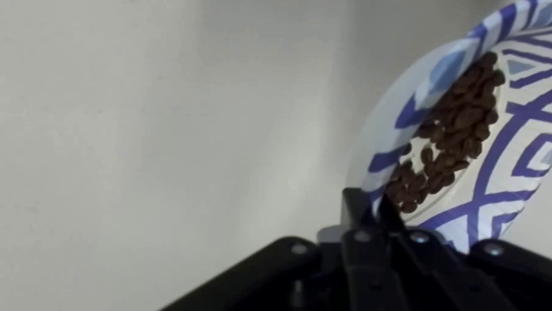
Can you see the round blue-and-white patterned bowl? Write 1 for yes and 0 for no.
Answer: 1
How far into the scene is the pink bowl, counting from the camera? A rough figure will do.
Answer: Pink bowl not visible.
Depth check: which is nearer the camera, the spot at (469,280) or the spot at (334,79)?
Answer: The spot at (469,280).
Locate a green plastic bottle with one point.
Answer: Not found.
